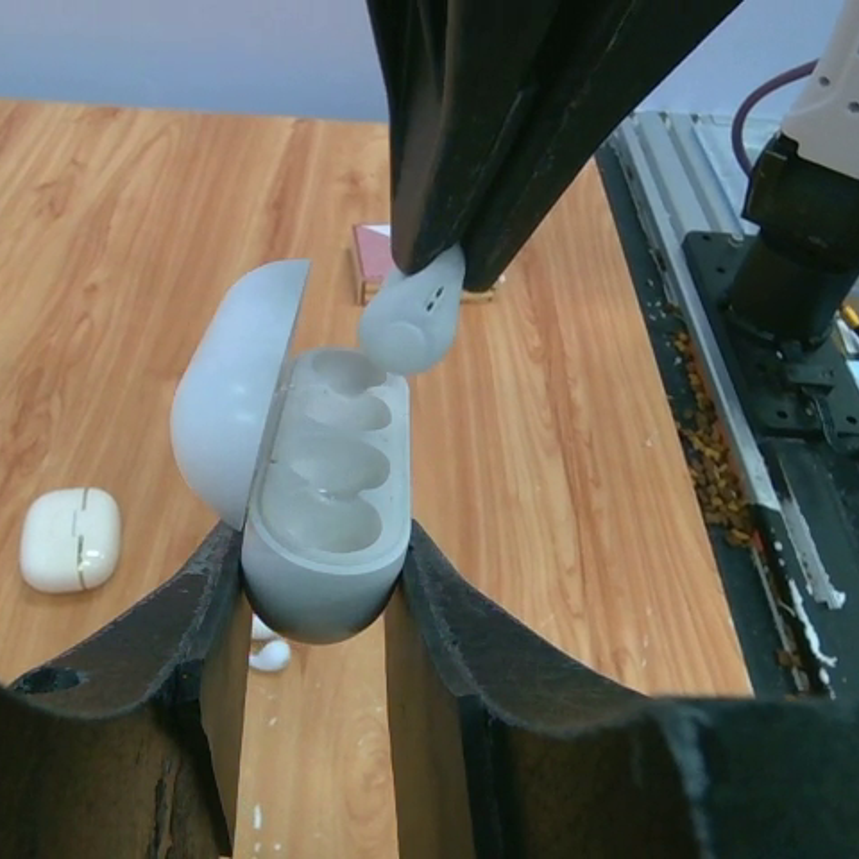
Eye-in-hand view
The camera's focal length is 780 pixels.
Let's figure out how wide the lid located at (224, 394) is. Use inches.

0.5 inches

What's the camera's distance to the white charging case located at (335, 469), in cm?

12.4 centimetres

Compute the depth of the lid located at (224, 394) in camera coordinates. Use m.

0.106 metres

